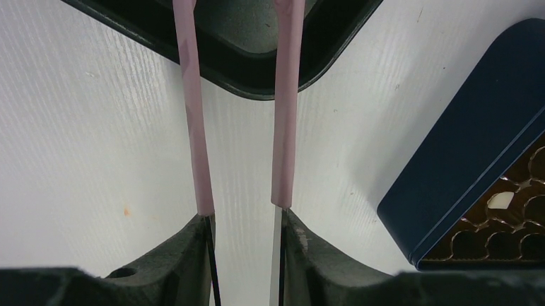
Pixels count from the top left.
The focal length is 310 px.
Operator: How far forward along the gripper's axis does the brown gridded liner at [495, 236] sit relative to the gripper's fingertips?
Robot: about 4.5 centimetres
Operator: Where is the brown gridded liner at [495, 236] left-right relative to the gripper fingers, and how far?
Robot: 22.3 centimetres right
